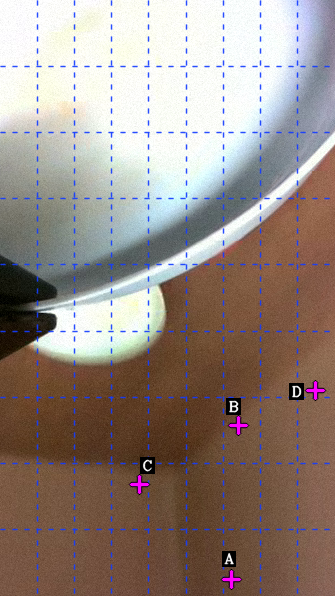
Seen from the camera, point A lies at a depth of 58 cm.
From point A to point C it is 27 cm.
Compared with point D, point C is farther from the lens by 28 cm.
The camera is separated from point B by 65 cm.
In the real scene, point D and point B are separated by 20 cm, point to point.
